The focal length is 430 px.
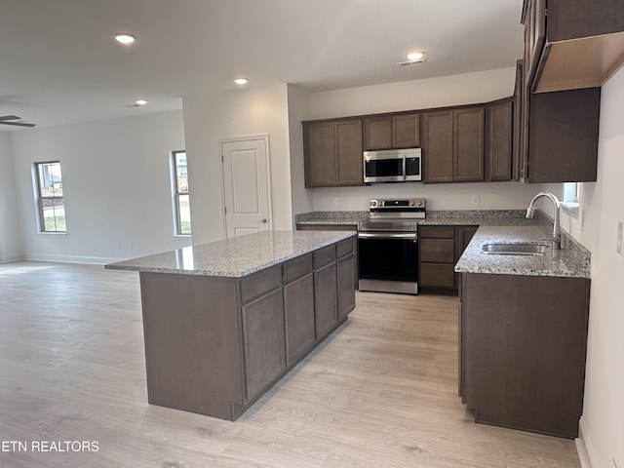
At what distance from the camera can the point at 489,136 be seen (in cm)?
475

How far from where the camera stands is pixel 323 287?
345 cm

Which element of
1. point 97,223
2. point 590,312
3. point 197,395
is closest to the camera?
point 590,312

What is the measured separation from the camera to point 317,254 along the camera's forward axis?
332cm

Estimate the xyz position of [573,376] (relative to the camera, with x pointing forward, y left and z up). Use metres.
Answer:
(2.10, -1.29, -0.70)

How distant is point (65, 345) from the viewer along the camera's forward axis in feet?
12.3

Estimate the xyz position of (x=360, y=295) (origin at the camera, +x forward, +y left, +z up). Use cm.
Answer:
(511, -58, -74)

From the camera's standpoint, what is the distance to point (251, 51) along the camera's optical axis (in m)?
3.96

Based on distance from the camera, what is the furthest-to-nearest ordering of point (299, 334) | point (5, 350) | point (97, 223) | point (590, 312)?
1. point (97, 223)
2. point (5, 350)
3. point (299, 334)
4. point (590, 312)

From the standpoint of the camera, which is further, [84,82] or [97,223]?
[97,223]

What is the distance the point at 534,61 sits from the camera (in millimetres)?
1612

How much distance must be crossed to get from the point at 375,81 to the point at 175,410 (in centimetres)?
436

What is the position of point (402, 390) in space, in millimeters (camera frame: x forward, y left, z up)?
(2723, -576, -999)

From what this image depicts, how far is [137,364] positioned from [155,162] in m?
4.95

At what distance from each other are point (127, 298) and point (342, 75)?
151 inches

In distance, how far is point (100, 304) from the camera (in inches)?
203

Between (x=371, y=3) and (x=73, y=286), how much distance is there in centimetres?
566

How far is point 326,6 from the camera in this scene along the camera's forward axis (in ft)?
9.94

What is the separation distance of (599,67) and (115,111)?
7.00m

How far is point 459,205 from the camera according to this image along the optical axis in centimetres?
531

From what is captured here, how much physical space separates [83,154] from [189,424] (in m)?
7.21

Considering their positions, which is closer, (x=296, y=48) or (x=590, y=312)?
(x=590, y=312)

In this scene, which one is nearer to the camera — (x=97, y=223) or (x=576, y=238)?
(x=576, y=238)
